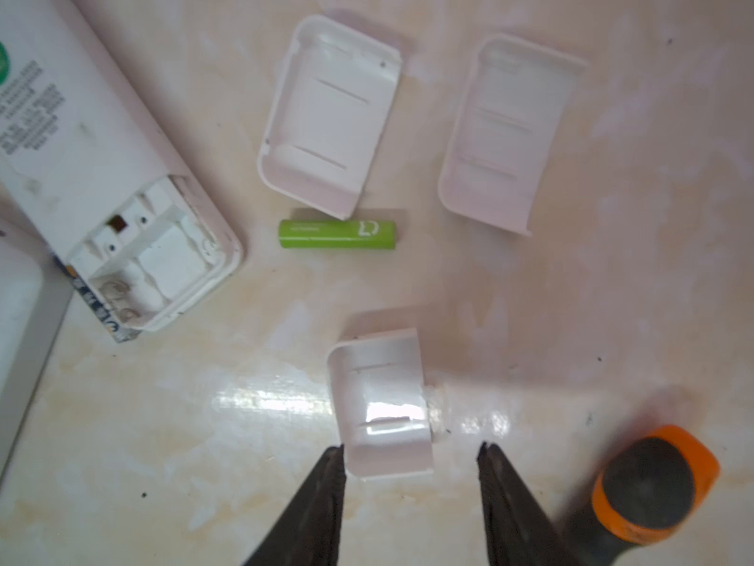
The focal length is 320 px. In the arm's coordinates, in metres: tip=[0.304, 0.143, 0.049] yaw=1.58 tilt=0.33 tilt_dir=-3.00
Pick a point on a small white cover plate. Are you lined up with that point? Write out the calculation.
Small white cover plate: at (380, 402)
Going straight down, the gripper lands at: (409, 397)
Error right in the image ≈ -0.012 m
Error up in the image ≈ -0.003 m
Image right, in the arm's axes = (cos(yaw), sin(yaw)) = (cos(1.58), sin(1.58)) = (-0.009, 1.000)
Image up, in the arm's axes = (-sin(yaw), cos(yaw)) = (-1.000, -0.009)
Move = error right × image right + error up × image up = -0.012 × (-0.009, 1.000) + (-0.003) × (-1.000, -0.009) = (0.003, -0.012) m
Goal = tip + move = (0.304, 0.143) + (0.003, -0.012) = (0.307, 0.131) m
Distance to move = √(0.003² + (-0.012)²) = 0.012 m
Lined up (within 0.02 m)? 0.012 < 0.02, so yes
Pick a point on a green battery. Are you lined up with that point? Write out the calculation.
Green battery: at (336, 236)
Going straight down, the gripper lands at: (409, 397)
Error right in the image ≈ -0.026 m
Error up in the image ≈ 0.063 m
Image right, in the arm's axes = (cos(yaw), sin(yaw)) = (cos(1.58), sin(1.58)) = (-0.009, 1.000)
Image up, in the arm's axes = (-sin(yaw), cos(yaw)) = (-1.000, -0.009)
Move = error right × image right + error up × image up = -0.026 × (-0.009, 1.000) + 0.063 × (-1.000, -0.009) = (-0.063, -0.027) m
Goal = tip + move = (0.304, 0.143) + (-0.063, -0.027) = (0.241, 0.116) m
Distance to move = √((-0.063)² + (-0.027)²) = 0.069 m
Lined up (within 0.02 m)? 0.069 ≥ 0.02, so no
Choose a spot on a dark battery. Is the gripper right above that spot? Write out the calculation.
Dark battery: at (99, 311)
Going straight down, the gripper lands at: (409, 397)
Error right in the image ≈ -0.121 m
Error up in the image ≈ 0.036 m
Image right, in the arm's axes = (cos(yaw), sin(yaw)) = (cos(1.58), sin(1.58)) = (-0.009, 1.000)
Image up, in the arm's axes = (-sin(yaw), cos(yaw)) = (-1.000, -0.009)
Move = error right × image right + error up × image up = -0.121 × (-0.009, 1.000) + 0.036 × (-1.000, -0.009) = (-0.035, -0.121) m
Goal = tip + move = (0.304, 0.143) + (-0.035, -0.121) = (0.269, 0.022) m
Distance to move = √((-0.035)² + (-0.121)²) = 0.126 m
Lined up (within 0.02 m)? 0.126 ≥ 0.02, so no
